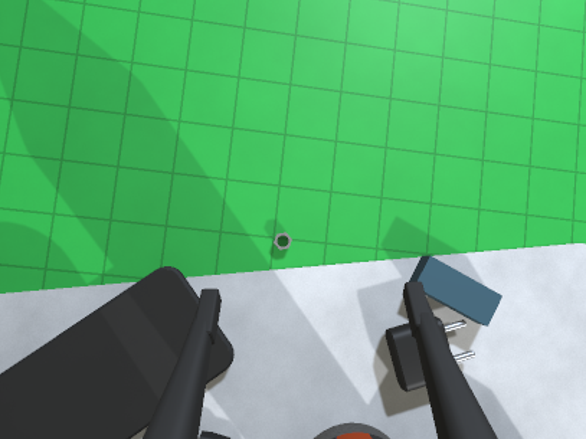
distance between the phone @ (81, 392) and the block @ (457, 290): 22 cm
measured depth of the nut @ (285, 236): 26 cm
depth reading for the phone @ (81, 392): 24 cm
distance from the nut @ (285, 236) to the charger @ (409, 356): 10 cm
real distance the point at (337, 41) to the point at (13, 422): 29 cm
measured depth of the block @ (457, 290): 25 cm
